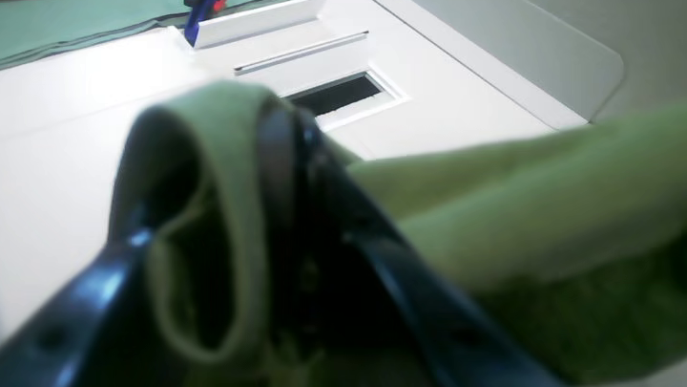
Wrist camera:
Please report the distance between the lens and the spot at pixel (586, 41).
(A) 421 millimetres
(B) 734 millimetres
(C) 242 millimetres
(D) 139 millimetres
(B) 734 millimetres
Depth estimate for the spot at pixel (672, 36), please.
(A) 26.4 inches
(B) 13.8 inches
(A) 26.4 inches
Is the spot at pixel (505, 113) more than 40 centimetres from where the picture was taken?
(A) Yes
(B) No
(A) Yes
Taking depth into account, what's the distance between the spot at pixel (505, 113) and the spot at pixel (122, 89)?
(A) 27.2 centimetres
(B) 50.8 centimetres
(B) 50.8 centimetres
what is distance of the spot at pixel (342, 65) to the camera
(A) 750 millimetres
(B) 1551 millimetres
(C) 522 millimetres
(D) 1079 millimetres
(A) 750 millimetres
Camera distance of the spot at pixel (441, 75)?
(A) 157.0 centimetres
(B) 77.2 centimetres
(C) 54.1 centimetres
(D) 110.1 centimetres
(B) 77.2 centimetres
